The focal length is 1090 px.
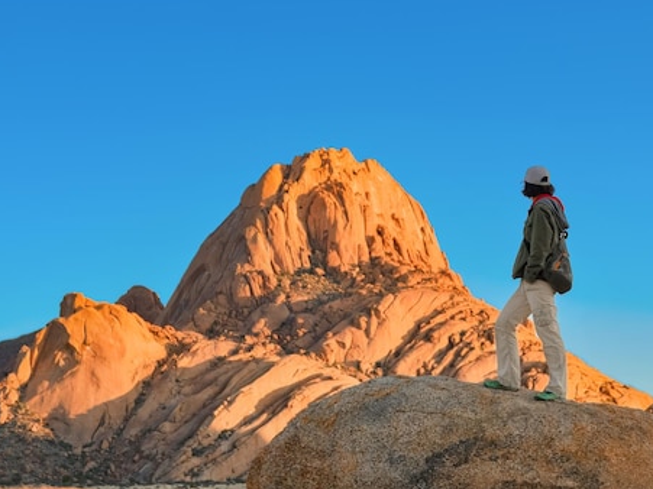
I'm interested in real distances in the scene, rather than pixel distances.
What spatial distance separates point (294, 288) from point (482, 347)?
564 inches

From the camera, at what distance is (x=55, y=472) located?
5568 cm

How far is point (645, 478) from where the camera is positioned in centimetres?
1328

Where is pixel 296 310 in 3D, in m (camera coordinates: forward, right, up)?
(69.66, -1.93, -4.20)

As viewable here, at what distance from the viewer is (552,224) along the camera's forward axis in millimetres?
14208

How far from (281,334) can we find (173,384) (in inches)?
356

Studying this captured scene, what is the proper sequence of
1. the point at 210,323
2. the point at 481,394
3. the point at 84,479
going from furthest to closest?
the point at 210,323, the point at 84,479, the point at 481,394

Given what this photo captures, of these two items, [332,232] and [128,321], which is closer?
[128,321]

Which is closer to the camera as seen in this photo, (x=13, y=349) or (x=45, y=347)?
(x=45, y=347)

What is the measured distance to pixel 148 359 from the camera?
206ft

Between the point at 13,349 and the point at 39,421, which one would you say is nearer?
the point at 39,421

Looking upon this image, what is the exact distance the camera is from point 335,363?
2498 inches

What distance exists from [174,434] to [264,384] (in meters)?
5.40

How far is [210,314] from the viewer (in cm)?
7168

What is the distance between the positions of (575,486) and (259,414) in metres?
45.1

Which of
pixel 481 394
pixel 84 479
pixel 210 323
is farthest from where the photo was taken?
pixel 210 323

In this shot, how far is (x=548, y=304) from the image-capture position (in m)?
14.2

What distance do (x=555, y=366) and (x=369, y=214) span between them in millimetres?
64659

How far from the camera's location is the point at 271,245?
75500mm

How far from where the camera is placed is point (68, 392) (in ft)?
200

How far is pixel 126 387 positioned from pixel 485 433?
50159mm

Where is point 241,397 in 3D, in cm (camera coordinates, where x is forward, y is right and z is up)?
(5749, -448, -802)

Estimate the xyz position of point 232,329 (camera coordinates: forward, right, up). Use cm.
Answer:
(6977, -599, -540)
